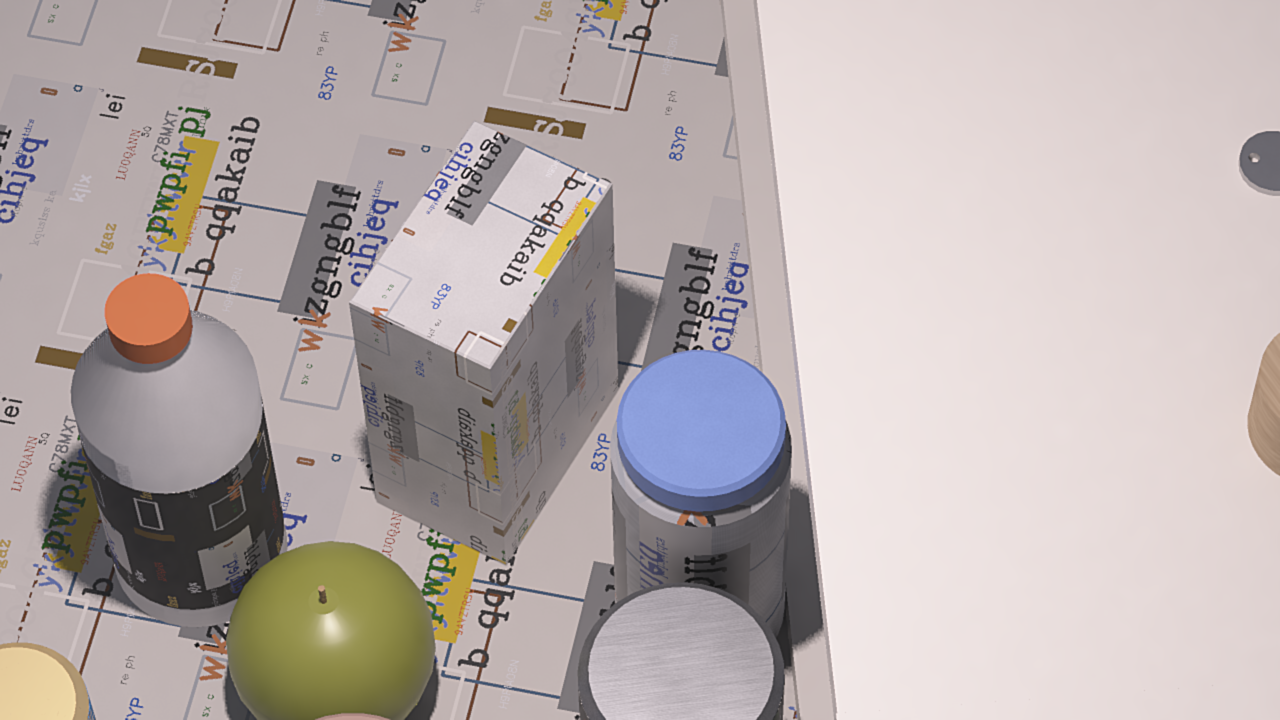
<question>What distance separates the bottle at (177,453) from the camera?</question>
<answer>1.42m</answer>
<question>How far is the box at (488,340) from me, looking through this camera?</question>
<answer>1.42m</answer>
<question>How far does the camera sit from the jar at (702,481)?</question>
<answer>1.39m</answer>
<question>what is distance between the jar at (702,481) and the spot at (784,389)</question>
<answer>0.18m</answer>
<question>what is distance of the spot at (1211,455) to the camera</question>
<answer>1.35m</answer>
